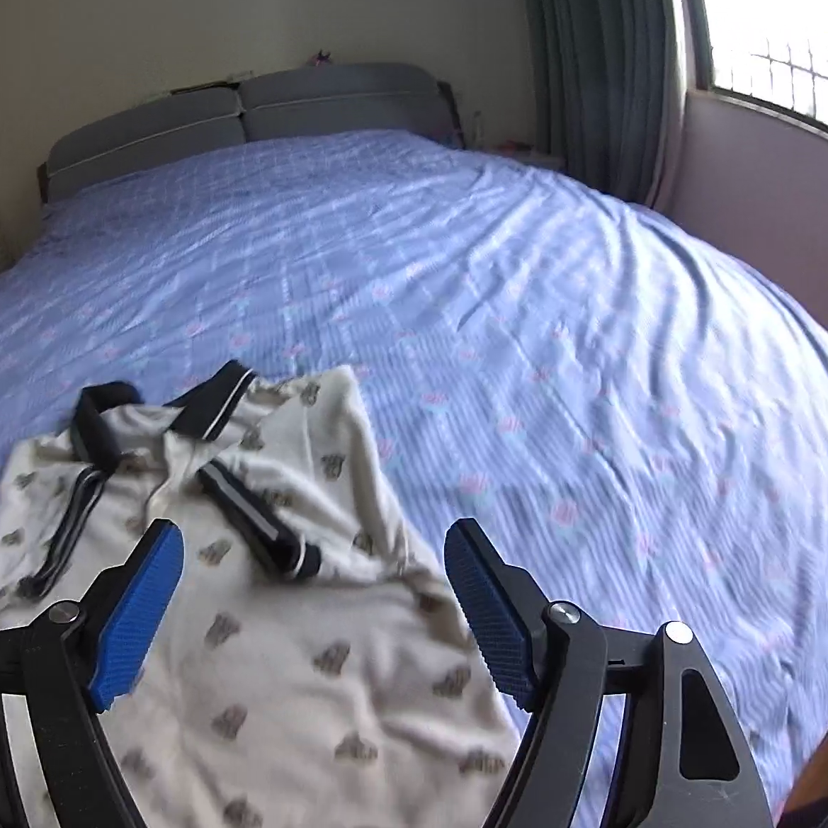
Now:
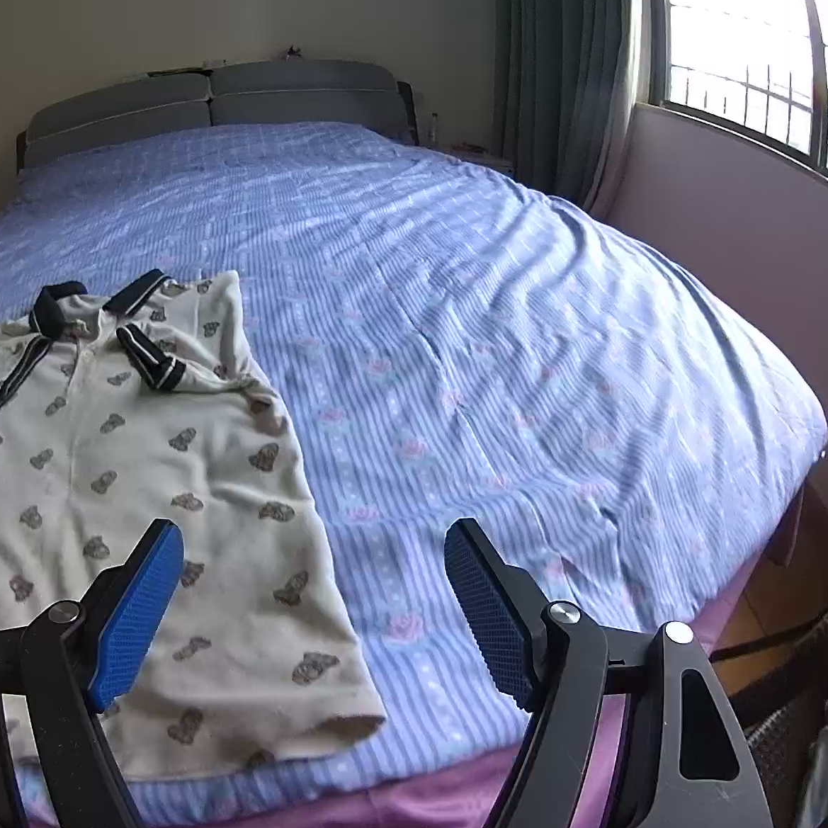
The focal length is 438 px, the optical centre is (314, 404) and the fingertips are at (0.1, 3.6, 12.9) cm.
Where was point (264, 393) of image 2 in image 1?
[437, 585]
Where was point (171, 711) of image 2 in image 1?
out of view
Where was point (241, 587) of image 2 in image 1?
out of view
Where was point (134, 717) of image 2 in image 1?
out of view
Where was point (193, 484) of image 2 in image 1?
[356, 719]
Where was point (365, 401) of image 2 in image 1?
[557, 570]
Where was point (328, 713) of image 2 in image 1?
out of view
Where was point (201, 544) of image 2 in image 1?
[386, 805]
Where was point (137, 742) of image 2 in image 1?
out of view
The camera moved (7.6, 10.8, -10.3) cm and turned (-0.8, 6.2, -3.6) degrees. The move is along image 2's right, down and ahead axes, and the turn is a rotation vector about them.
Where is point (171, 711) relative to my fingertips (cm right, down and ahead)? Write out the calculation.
In image 1: out of view, so can't triangulate
Depth ~ 16.0 cm
Right of the camera ~ -6.7 cm
Down from the camera ~ 14.4 cm
From the fingertips = (right, down, depth) - fingertips = (-6.7, 14.4, 16.0) - (0.1, 3.6, 12.9) = (-6.8, 10.8, 3.1) cm
Between the fingers? no
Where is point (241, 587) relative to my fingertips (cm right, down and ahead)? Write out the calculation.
In image 1: out of view, so can't triangulate
Depth ~ 22.3 cm
Right of the camera ~ -4.0 cm
Down from the camera ~ 10.1 cm
From the fingertips = (right, down, depth) - fingertips = (-4.0, 10.1, 22.3) - (0.1, 3.6, 12.9) = (-4.1, 6.5, 9.4) cm
Between the fingers? no
